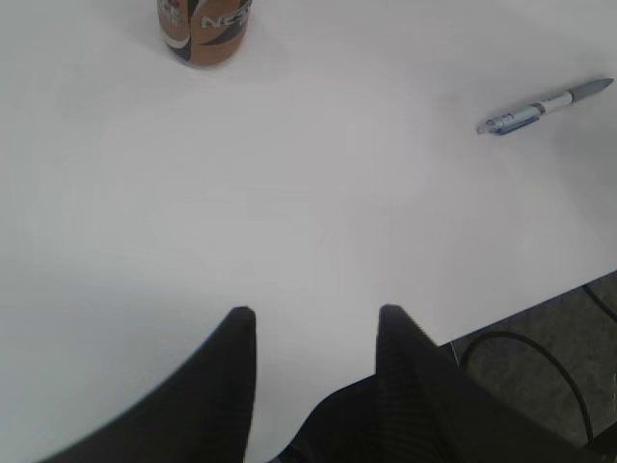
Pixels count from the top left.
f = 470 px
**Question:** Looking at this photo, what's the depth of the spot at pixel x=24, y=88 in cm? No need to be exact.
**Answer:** 30

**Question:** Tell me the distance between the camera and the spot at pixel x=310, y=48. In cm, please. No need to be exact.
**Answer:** 36

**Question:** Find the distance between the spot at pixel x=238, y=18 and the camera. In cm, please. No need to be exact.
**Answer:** 29

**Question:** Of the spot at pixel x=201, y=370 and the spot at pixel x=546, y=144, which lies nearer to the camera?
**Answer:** spot at pixel x=201, y=370

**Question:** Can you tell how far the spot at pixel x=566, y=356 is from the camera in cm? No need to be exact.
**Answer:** 112

